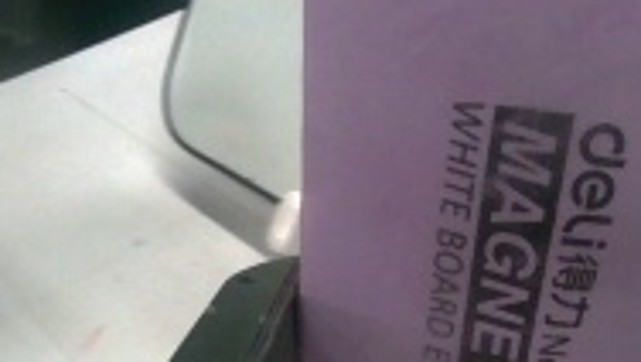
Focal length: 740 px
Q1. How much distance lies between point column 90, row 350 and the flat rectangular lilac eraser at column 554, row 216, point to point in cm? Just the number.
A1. 23.2

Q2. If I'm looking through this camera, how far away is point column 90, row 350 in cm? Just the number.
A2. 27.7

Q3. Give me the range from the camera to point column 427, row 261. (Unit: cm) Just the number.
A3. 8.5

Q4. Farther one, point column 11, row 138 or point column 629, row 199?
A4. point column 11, row 138

